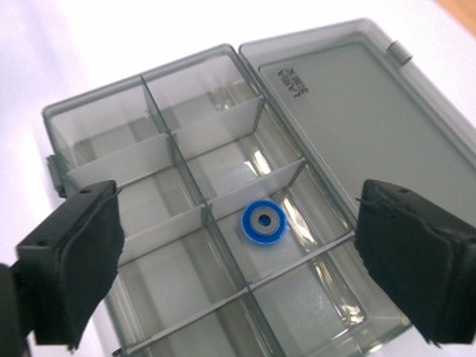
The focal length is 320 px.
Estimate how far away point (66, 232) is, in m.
0.062
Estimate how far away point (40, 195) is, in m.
0.217
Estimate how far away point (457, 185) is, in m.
0.223
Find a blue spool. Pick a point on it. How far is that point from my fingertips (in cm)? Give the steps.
Where the fingertips would meet: pixel (234, 197), depth ≈ 11.2 cm
Blue spool: pixel (264, 219), depth ≈ 20.9 cm
Forward = object depth - fingertip depth = 20.9 - 11.2 = 9.7 cm
Right of the fingertips ≈ 2.7 cm
Down from the fingertips ≈ 2.0 cm
Straight-line distance = √(forward² + right² + down²) = √(9.7² + 2.7² + 2.0²) = 10.3 cm
